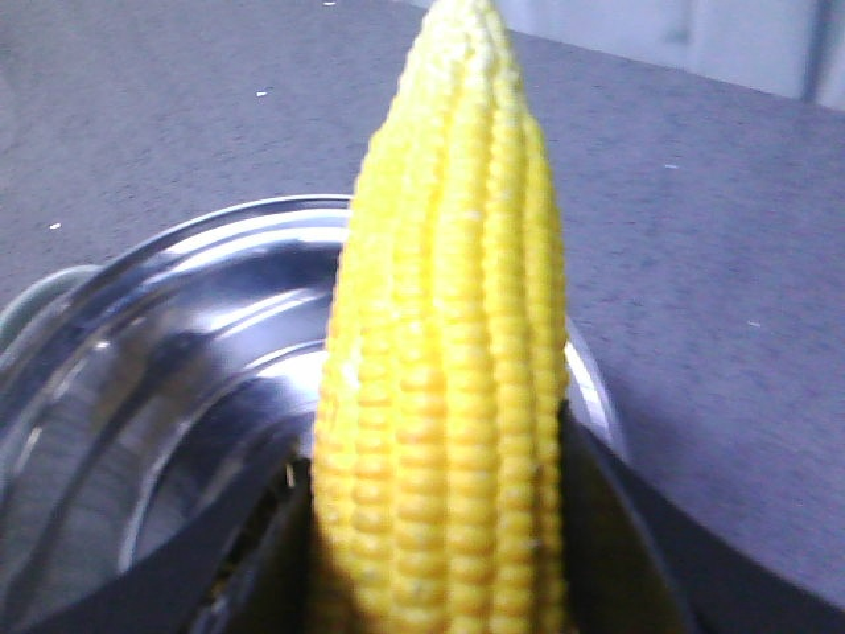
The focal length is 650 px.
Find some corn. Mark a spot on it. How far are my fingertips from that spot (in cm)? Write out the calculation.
Where the fingertips would meet: pixel (435, 480), depth ≈ 11.7 cm
Corn: pixel (439, 528), depth ≈ 8.8 cm
Ahead = object depth - fingertip depth = 8.8 - 11.7 = -2.9 cm
Right of the fingertips ≈ 0.0 cm
Down from the fingertips ≈ -0.1 cm
Distance = sqrt(ahead^2 + right^2 + down^2) = sqrt((-2.9)^2 + 0.0^2 + (-0.1)^2) = 2.9 cm
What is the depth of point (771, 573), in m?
0.071
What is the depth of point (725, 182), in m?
0.437
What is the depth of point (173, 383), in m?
0.298
